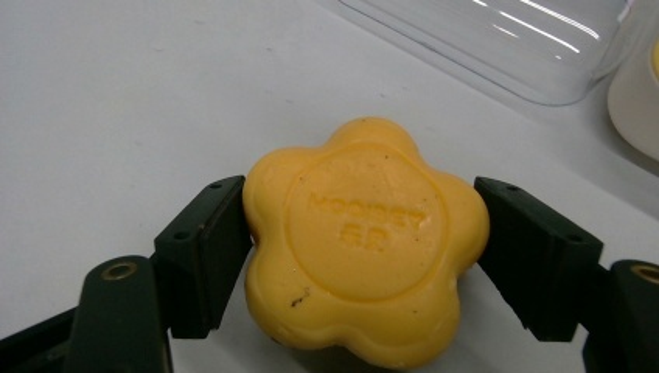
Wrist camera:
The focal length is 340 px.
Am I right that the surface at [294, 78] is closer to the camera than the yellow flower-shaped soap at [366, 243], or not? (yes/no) no
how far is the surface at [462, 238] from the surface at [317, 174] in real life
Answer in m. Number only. 0.032
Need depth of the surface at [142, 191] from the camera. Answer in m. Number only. 0.117
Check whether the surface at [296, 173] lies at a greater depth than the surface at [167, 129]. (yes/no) no
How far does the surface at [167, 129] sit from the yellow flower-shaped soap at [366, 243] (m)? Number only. 0.098
